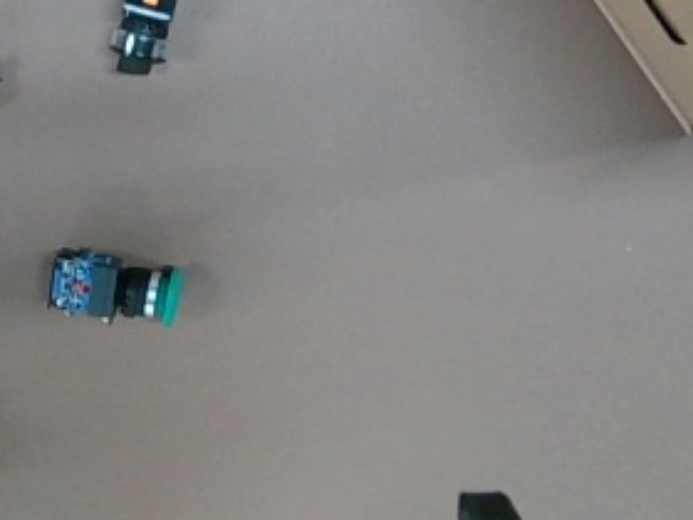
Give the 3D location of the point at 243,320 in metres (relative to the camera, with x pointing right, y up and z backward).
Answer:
(-0.068, -0.039, -0.627)

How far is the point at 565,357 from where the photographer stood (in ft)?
2.174

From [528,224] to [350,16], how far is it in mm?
177

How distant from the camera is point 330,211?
0.613 m

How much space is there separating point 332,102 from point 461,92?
0.264ft

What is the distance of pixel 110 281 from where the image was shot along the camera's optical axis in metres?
0.578

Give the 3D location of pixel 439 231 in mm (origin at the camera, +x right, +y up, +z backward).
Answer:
(58, 19, -625)

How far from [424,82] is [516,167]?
81mm

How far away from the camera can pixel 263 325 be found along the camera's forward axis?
63.0 centimetres

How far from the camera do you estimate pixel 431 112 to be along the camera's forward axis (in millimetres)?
602

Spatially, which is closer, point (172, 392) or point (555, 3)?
point (555, 3)

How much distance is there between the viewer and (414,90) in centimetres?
59.6

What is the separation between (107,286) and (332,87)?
18.4cm

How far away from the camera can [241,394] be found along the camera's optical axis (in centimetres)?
64.2

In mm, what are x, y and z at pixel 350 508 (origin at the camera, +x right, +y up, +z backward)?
(1, -168, -677)

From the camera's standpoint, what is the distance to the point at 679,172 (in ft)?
2.078

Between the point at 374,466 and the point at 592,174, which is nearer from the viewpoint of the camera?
the point at 592,174

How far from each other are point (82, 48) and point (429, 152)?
22.5 centimetres

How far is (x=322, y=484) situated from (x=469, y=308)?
0.156 metres

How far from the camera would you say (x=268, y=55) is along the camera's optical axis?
578 millimetres

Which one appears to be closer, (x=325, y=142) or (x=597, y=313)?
(x=325, y=142)
